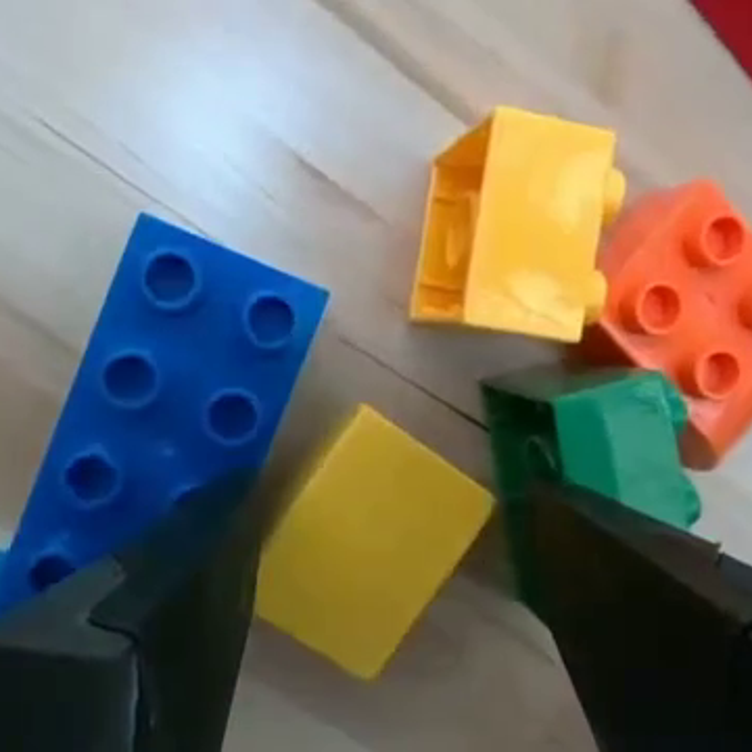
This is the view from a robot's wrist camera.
A robot computes the horizontal offset from the yellow block near <366, 533> to the orange block near <700, 314> in image pixels, with x increasing rightward. Is that offset positive or negative?
Answer: Positive
Cropping steadily from the left border, which object starts losing pixels first: the green block near <606, 439> or the yellow block near <366, 533>?
Answer: The yellow block
Which is safer from a crop that removes the bottom part of the photo, the yellow block near <366, 533> or the orange block near <700, 314>?
Answer: The orange block
If paint floods the photo upward from the bottom, does the orange block near <700, 314> stay clear of it longer than the yellow block near <366, 533>?
Answer: Yes
If an outpainting tool extended the scene outward past the orange block near <700, 314>, away from the long blue brick near <147, 408>, which border would grow, right or left?
Answer: Right
If the photo were rotated 180 degrees, would the green block near <606, 439> be to the left or right of the long blue brick near <147, 408>?
Answer: Left
